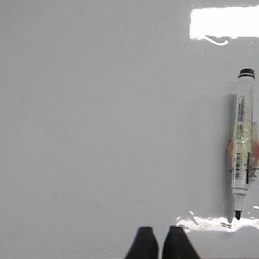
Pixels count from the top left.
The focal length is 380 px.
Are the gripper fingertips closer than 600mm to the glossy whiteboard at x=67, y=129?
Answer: yes
